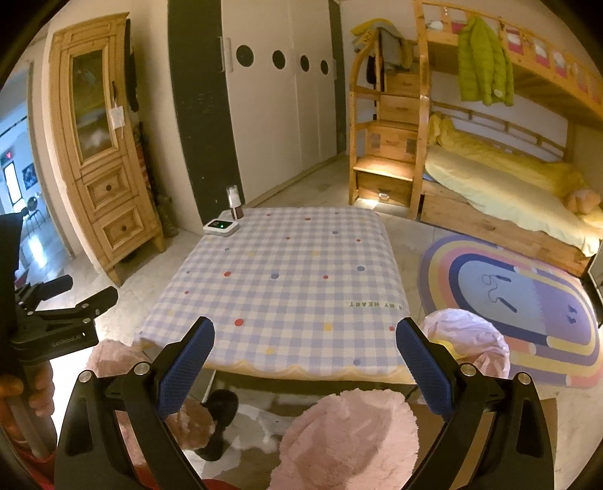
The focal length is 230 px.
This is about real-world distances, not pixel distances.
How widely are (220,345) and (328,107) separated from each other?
2474 millimetres

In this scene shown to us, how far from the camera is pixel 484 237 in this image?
1.142m

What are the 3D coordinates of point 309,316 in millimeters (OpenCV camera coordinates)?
(7, 93, 350)

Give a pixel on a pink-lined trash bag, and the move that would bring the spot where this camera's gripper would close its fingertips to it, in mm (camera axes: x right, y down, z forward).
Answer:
[467,343], offset (457, 209, 374)

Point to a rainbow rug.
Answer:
[527, 302]

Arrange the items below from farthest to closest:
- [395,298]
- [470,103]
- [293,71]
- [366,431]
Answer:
[470,103]
[293,71]
[395,298]
[366,431]

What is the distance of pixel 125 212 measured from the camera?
96.2 cm

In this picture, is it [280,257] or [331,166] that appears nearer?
[280,257]

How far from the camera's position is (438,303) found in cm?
84.9

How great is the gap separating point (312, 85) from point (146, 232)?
6.092ft

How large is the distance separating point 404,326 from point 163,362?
0.343 feet

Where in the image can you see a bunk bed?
(508, 181)

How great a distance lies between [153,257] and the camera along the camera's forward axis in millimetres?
1257

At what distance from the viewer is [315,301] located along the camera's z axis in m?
0.376

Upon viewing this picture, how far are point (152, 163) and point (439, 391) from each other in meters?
1.701

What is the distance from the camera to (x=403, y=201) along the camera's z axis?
1.492 metres

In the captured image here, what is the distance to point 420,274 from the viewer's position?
0.998 m

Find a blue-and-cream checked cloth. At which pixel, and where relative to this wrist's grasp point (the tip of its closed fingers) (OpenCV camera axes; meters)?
(286,287), offset (-0.032, 0.017, 0.276)

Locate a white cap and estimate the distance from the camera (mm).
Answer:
[234,202], 595 mm

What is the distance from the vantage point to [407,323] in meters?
0.097

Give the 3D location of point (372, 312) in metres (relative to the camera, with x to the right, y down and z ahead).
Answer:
(0.106, 0.088, 0.347)

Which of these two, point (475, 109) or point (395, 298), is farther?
point (475, 109)
